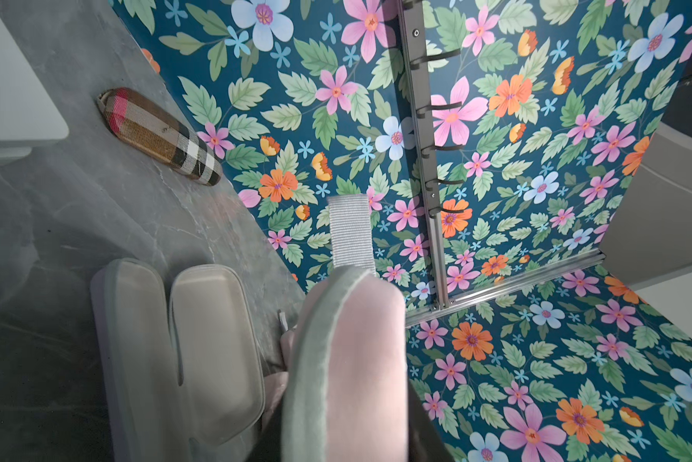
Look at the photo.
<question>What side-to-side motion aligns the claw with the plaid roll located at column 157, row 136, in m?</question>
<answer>left by 0.223</answer>
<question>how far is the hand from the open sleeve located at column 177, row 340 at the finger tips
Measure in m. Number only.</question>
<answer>0.262</answer>
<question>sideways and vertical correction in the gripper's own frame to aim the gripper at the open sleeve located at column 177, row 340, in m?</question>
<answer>left by 0.186, down by 0.129</answer>
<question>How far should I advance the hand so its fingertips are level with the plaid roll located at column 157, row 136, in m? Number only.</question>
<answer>0.245</answer>
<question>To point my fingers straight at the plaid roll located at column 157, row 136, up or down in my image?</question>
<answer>up</answer>
